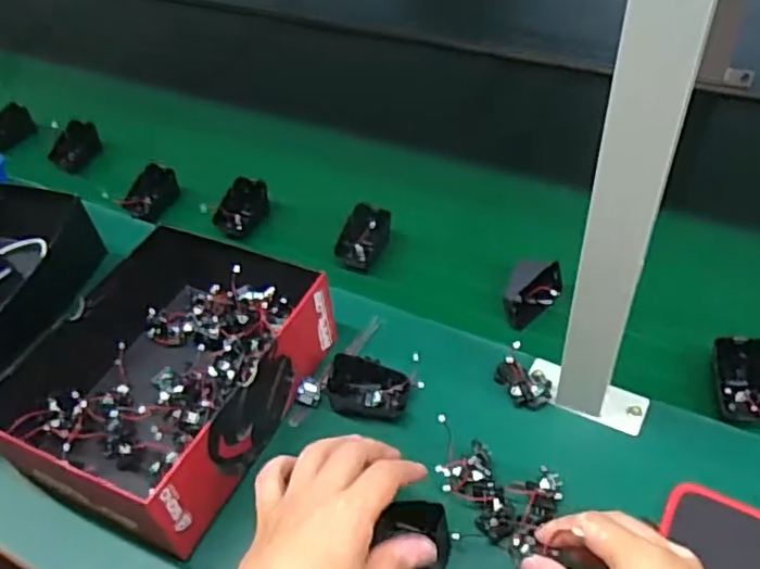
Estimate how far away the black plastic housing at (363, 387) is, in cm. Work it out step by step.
Edge pixels: (327, 378), (408, 401)
Actual span ~ 7.5 cm
Span in pixels = sqrt((408 - 327)**2 + (401 - 378)**2) = 84 px
Focal length ~ 680 px
Distance = focal length * actual span / span in pixels = 680 * 7.5 / 84 = 60.7 cm
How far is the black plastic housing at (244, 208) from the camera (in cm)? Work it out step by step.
Edge pixels: (262, 181), (224, 235)
Actual span ~ 7.7 cm
Span in pixels = sqrt((262 - 224)**2 + (235 - 181)**2) = 66 px
Distance = focal length * actual span / span in pixels = 680 * 7.7 / 66 = 79.3 cm
